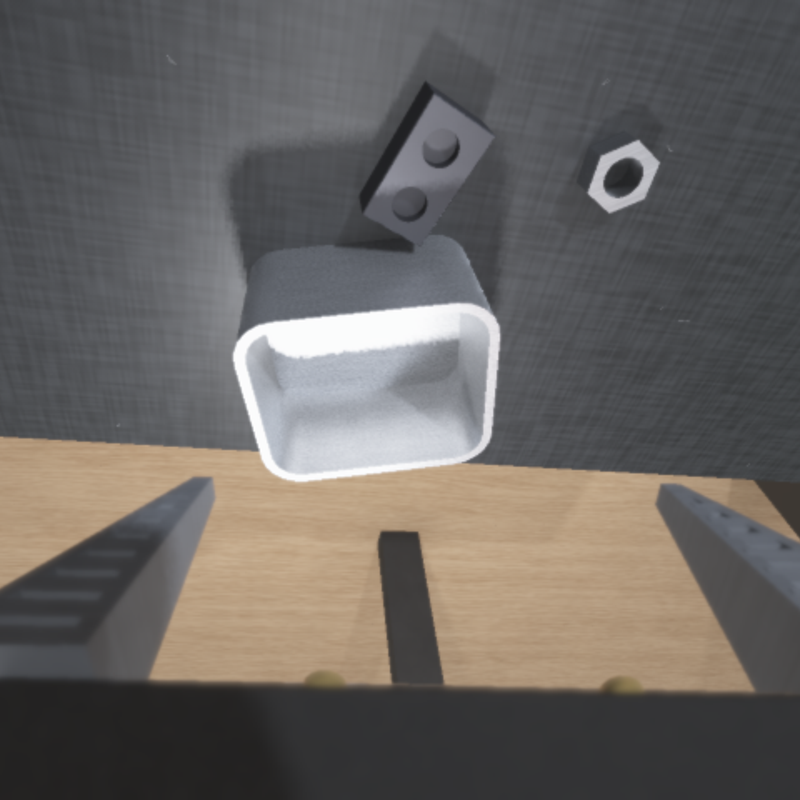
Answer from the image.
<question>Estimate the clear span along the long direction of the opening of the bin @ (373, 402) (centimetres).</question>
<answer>Roughly 11.9 cm.</answer>
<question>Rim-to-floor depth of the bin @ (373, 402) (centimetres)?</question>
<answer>Roughly 7.1 cm.</answer>
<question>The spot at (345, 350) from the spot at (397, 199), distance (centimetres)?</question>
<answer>Roughly 10.6 cm.</answer>
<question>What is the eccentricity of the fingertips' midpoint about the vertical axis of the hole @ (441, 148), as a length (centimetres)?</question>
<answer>Roughly 3.6 cm.</answer>
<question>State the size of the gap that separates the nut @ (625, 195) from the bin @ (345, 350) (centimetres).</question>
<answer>Roughly 6.9 cm.</answer>
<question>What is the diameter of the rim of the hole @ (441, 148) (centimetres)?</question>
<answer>Roughly 1.8 cm.</answer>
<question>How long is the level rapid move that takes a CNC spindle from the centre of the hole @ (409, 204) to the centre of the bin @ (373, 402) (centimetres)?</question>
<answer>Roughly 8.7 cm.</answer>
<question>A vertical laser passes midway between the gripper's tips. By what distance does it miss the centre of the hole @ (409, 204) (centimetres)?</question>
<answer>Roughly 2.4 cm.</answer>
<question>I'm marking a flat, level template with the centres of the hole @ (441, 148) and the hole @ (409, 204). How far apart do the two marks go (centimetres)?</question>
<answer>Roughly 2.9 cm.</answer>
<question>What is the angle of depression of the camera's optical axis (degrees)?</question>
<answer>Roughly 49 degrees.</answer>
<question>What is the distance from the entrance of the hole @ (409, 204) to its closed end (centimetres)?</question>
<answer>Roughly 0.7 cm.</answer>
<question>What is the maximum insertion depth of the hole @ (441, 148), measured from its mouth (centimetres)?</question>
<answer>Roughly 0.8 cm.</answer>
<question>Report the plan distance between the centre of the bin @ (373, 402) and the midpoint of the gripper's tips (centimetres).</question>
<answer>Roughly 9.8 cm.</answer>
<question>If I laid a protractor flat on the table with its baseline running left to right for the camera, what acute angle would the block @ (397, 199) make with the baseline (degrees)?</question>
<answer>Roughly 57 degrees.</answer>
